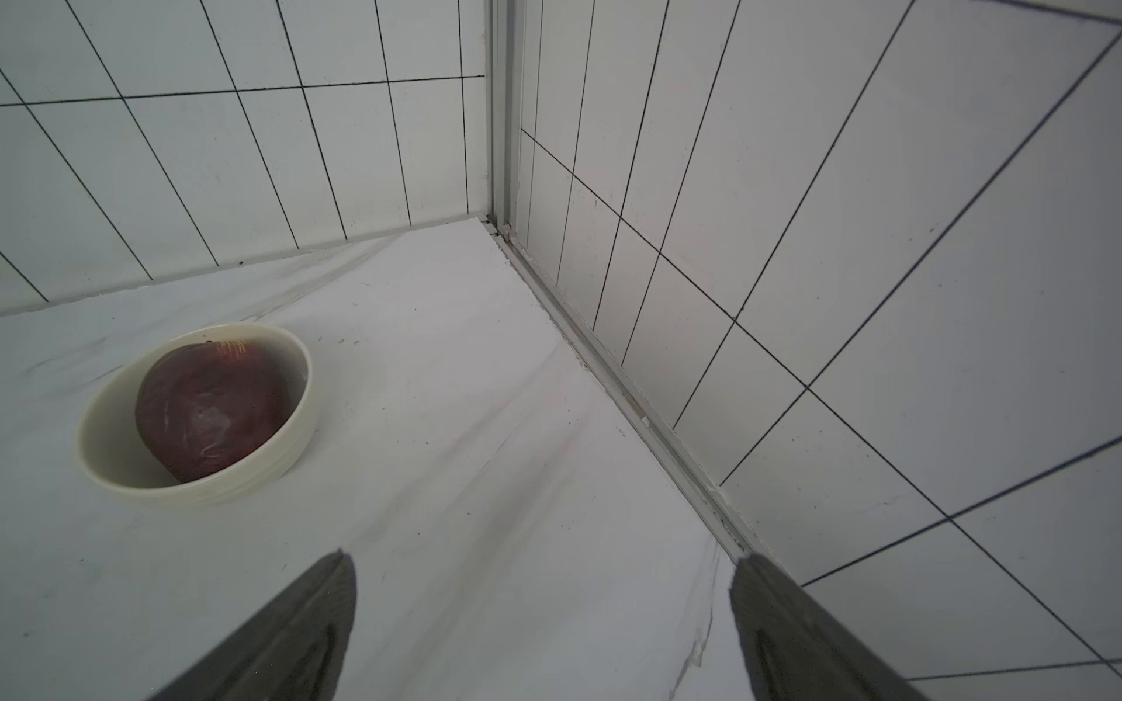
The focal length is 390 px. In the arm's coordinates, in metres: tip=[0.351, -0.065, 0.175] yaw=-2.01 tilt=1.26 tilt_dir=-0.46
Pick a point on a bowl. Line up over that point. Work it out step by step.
Bowl: at (118, 463)
Where the gripper would land: (526, 686)
Gap right in the image ≈ -0.229 m
Gap up in the image ≈ 0.077 m
Image right, in the arm's axes = (cos(yaw), sin(yaw)) = (cos(-2.01), sin(-2.01)) = (-0.425, -0.905)
Image up, in the arm's axes = (-sin(yaw), cos(yaw)) = (0.905, -0.425)
Move = gap right × image right + gap up × image up = -0.229 × (-0.425, -0.905) + 0.077 × (0.905, -0.425) = (0.167, 0.175) m
Target = tip + move = (0.351, -0.065) + (0.167, 0.175) = (0.518, 0.110) m
Length of the move = √(0.167² + 0.175²) = 0.242 m
Lined up before the move (within 0.02 m)? 0.242 ≥ 0.02, so no
